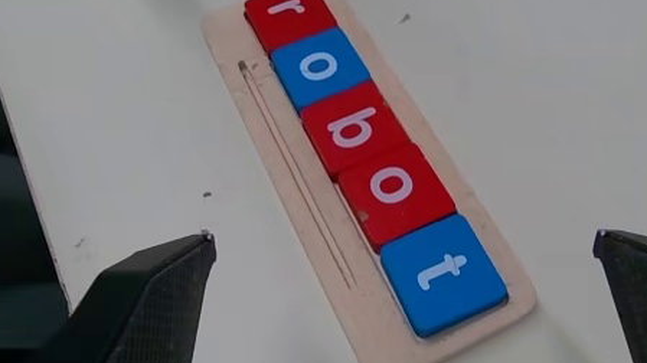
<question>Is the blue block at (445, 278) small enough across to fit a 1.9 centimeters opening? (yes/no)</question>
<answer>No</answer>
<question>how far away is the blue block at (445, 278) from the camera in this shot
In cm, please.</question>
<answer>17.9 centimeters</answer>
